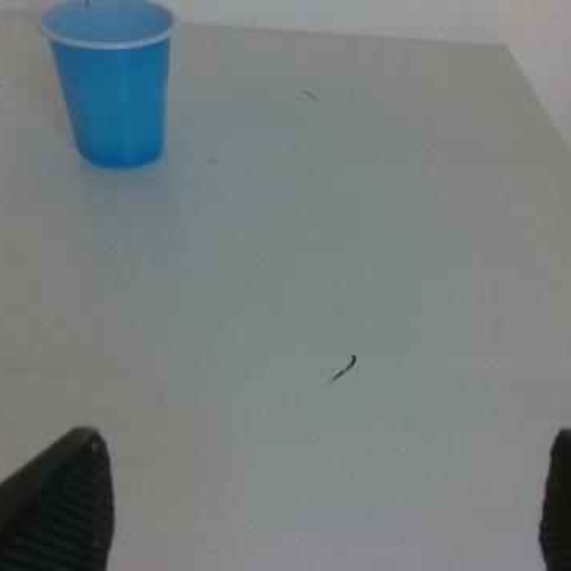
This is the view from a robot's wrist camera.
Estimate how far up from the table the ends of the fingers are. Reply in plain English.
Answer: The fingertips are 11.4 centimeters off the table.
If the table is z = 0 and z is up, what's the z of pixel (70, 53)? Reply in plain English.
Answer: Measured up from the table, pixel (70, 53) is at 6.8 centimeters.
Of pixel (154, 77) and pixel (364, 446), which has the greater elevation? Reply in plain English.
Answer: The one that's higher is pixel (154, 77).
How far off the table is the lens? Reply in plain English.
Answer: The camera is 21.4 centimeters above the table.
